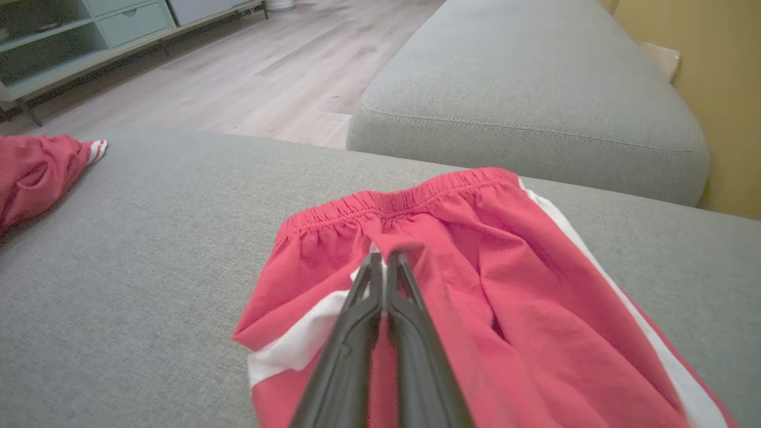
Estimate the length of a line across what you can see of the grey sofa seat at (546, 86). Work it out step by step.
Actual size ~ 50.8 cm
Edges: (390, 61), (688, 110)
Apparent size = sqrt((688 - 390)**2 + (110 - 61)**2) = 302 px
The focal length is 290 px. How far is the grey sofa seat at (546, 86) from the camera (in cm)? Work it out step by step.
Depth = focal length * actual size / apparent size = 290 * 50.8 / 302 = 48.8 cm
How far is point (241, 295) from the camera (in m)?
0.192
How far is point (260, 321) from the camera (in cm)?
13.3
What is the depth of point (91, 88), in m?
1.643
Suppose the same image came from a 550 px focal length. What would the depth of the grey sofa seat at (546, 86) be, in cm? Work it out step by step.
Depth = focal length * actual size / apparent size = 550 * 50.8 / 302 = 92.5 cm
